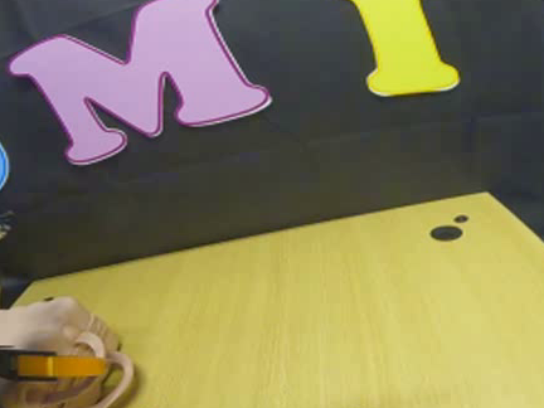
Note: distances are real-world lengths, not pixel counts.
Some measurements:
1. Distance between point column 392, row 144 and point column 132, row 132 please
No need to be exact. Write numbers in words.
Forty-four centimetres.
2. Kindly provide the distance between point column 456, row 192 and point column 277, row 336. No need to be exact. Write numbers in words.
Forty-nine centimetres.
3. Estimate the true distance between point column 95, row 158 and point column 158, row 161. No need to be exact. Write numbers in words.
Eleven centimetres.
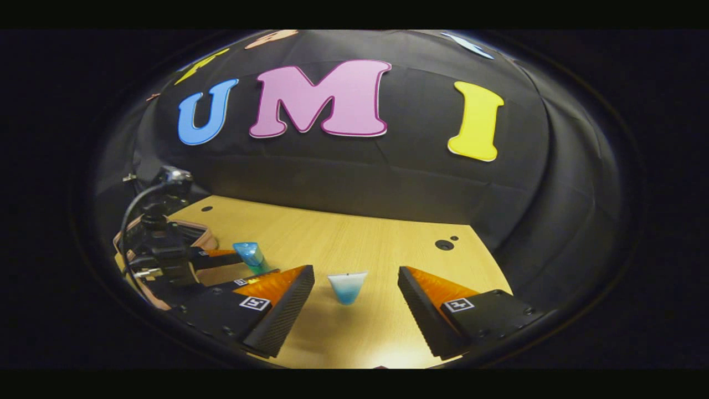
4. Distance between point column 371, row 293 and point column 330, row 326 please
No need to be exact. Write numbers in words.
Ten centimetres.
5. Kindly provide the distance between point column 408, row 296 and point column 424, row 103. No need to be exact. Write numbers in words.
Forty-five centimetres.
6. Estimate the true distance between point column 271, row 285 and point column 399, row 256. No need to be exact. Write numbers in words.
Thirty-one centimetres.
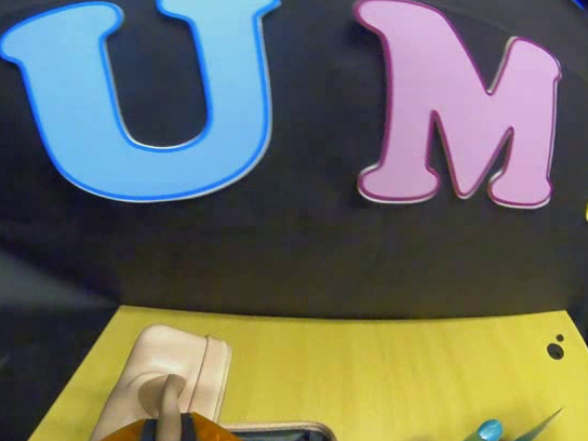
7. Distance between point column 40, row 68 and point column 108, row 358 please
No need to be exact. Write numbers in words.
Fifty-six centimetres.
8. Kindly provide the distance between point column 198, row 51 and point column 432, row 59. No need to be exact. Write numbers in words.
Twenty-seven centimetres.
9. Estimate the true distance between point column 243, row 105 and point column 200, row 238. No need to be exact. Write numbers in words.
Twenty-three centimetres.
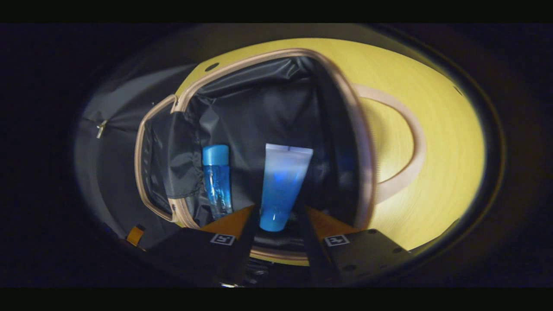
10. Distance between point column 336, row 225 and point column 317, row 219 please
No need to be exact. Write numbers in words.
Two centimetres.
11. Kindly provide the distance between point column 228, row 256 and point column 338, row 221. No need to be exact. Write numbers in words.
Ten centimetres.
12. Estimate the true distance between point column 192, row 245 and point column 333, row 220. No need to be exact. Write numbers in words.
Twelve centimetres.
